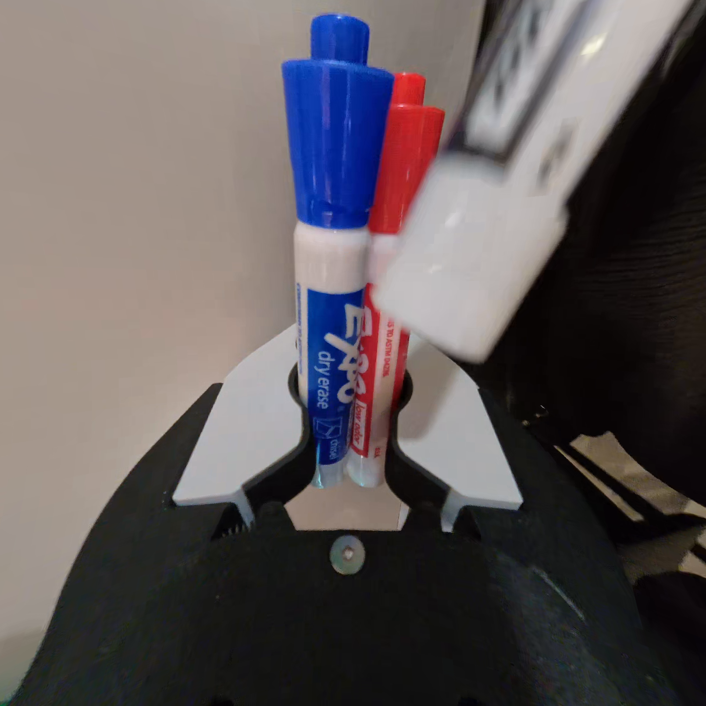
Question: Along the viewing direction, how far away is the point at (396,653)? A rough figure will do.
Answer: 0.04 m

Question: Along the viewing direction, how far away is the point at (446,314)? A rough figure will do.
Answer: 0.04 m

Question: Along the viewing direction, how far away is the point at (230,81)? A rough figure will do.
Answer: 0.12 m

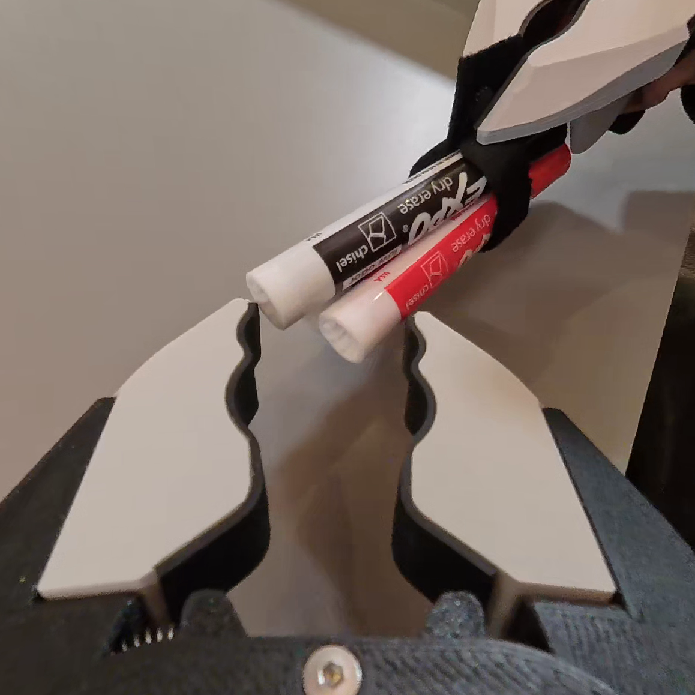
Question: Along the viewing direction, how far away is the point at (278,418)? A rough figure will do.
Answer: 0.19 m

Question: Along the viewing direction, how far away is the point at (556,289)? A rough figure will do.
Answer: 0.24 m

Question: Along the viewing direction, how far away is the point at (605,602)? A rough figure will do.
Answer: 0.06 m

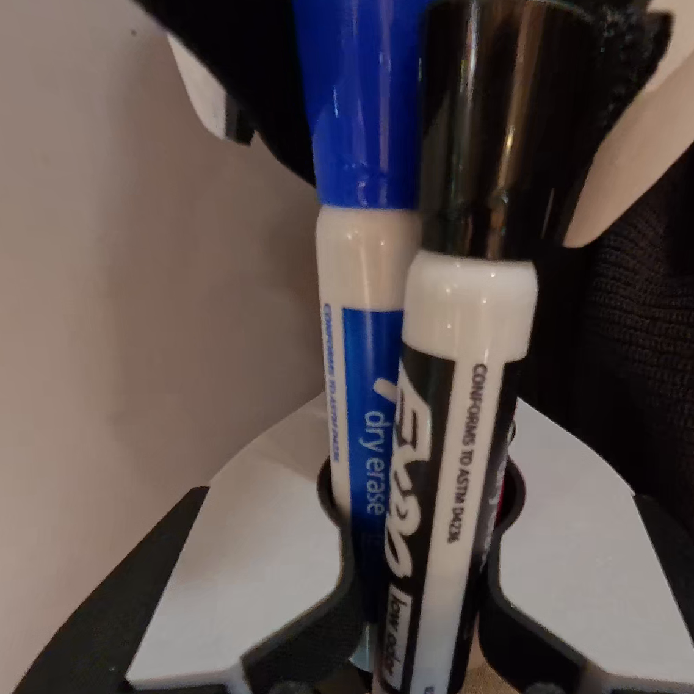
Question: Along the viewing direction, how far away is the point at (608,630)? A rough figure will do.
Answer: 0.06 m

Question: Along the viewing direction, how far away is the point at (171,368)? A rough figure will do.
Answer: 0.15 m

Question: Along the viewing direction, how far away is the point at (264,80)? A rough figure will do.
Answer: 0.08 m

